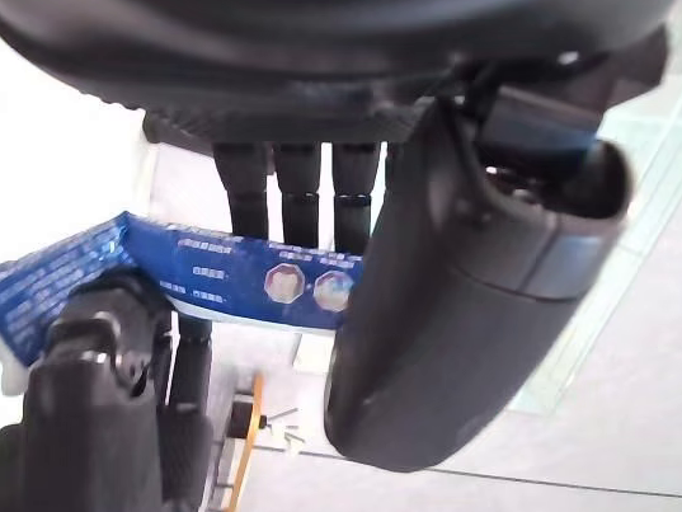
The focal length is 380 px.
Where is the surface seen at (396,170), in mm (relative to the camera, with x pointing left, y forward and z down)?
(-9, 62, -14)

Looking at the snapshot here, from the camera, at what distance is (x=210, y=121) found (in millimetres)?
64

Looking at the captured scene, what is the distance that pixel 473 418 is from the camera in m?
0.071

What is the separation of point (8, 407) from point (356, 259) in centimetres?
43.9

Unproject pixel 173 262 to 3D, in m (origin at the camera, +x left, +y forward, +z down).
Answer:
(0.050, 0.115, 0.002)

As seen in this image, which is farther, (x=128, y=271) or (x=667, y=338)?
(x=667, y=338)

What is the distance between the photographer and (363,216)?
136mm

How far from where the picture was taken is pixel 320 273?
0.112m

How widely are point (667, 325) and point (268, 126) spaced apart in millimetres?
914

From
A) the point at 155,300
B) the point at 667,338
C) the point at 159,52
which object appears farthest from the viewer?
the point at 667,338

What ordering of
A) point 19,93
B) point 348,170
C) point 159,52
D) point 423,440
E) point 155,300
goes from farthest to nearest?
point 19,93
point 348,170
point 155,300
point 423,440
point 159,52

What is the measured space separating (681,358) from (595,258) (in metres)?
0.943

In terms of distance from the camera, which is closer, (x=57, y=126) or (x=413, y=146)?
(x=413, y=146)

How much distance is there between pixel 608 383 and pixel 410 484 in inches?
16.81

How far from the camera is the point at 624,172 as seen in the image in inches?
2.17

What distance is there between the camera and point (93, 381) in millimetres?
75

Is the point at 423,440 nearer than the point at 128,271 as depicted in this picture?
Yes

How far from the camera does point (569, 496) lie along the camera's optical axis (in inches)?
31.21

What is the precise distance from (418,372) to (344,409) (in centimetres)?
2.0

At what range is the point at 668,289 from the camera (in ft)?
2.313

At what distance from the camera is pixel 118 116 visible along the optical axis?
1.522 feet

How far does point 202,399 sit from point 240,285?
2.05 inches

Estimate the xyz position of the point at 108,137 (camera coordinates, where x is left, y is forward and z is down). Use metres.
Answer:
(0.280, 0.460, -0.142)
